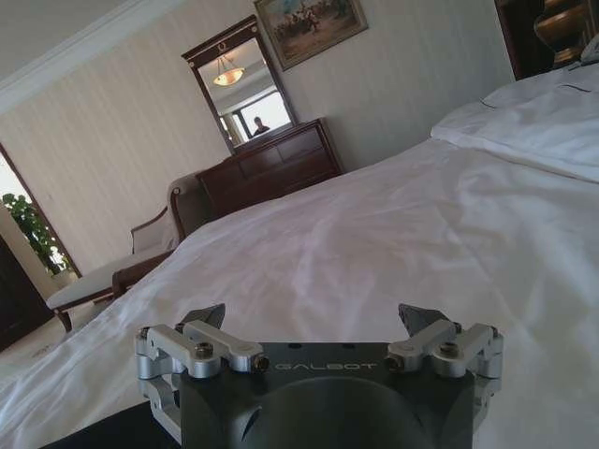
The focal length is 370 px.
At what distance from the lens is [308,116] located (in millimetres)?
3321

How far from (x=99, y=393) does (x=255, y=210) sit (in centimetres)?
98.2

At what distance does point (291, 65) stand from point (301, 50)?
144 mm

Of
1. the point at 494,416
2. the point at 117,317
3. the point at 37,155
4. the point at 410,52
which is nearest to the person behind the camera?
the point at 494,416

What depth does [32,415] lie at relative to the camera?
0.52m

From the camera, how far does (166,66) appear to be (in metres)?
3.39

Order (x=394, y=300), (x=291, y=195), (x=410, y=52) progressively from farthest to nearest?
(x=410, y=52) → (x=291, y=195) → (x=394, y=300)

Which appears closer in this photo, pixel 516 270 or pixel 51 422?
pixel 516 270

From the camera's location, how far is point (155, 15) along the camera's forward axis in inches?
127.92

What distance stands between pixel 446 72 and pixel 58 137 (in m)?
3.81

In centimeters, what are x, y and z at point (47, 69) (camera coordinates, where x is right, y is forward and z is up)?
(-238.7, 350.2, 152.7)

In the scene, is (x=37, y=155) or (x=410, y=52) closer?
(x=410, y=52)

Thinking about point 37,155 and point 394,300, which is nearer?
point 394,300

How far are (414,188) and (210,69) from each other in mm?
3046

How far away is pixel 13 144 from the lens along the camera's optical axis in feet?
12.70

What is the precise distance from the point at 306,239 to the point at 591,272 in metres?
0.50

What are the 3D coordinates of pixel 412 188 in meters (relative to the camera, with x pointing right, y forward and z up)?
(0.244, 0.760, 0.082)

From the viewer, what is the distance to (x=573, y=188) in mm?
471

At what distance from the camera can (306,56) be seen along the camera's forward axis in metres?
3.17

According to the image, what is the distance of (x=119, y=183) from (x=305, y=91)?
2.15 m

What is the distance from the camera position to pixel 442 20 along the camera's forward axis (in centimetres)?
292.6

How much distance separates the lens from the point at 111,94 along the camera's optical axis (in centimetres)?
354.5

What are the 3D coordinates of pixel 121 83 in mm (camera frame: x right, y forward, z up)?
(-1670, 3498, 1387)
